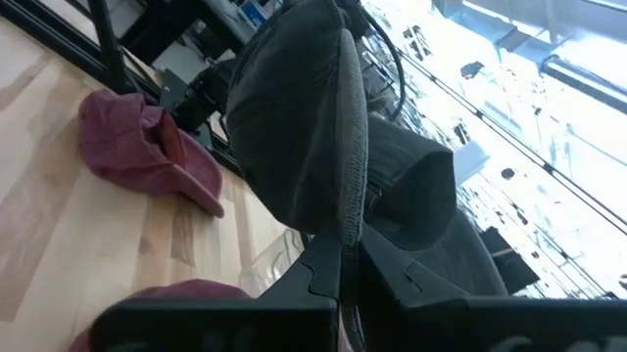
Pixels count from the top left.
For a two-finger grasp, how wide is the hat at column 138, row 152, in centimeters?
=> 23.2
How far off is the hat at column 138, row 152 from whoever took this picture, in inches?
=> 15.1
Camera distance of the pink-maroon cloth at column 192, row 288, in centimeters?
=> 33.7
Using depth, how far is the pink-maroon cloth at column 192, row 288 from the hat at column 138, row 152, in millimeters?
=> 178
